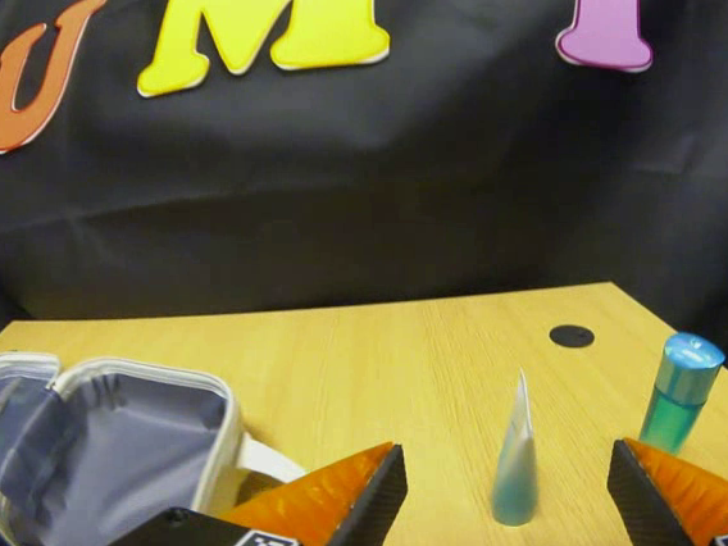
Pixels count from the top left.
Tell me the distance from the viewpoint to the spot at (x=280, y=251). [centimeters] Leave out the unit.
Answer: 52.7
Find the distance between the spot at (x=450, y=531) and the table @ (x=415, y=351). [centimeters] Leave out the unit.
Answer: 23.5
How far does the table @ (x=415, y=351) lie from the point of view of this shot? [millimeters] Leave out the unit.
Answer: 428
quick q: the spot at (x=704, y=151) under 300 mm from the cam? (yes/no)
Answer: no
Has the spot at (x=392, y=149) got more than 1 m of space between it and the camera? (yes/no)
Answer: no
